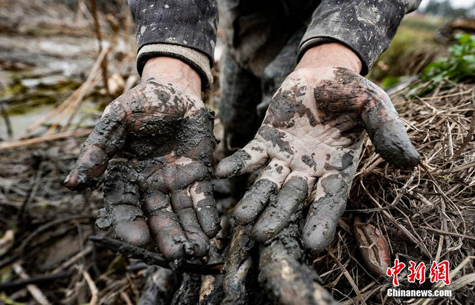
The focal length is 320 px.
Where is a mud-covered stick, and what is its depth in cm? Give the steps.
Location: (154, 256)
Endpoints: (89, 238), (219, 273)
Apparent size = sqrt((219 - 89)^2 + (273 - 238)^2) = 135 px
True size ≈ 12.2 cm
Depth = focal length * true size / apparent size = 320 * 12.2 / 135 = 28.9 cm
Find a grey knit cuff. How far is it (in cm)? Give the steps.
Location: (179, 54)
Endpoints: (140, 48), (211, 69)
Apparent size = sqrt((211 - 140)^2 + (69 - 48)^2) = 74 px
True size ≈ 9.1 cm
Depth = focal length * true size / apparent size = 320 * 9.1 / 74 = 39.4 cm
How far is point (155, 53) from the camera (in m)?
0.393
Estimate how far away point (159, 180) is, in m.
0.346
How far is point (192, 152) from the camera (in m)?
0.364
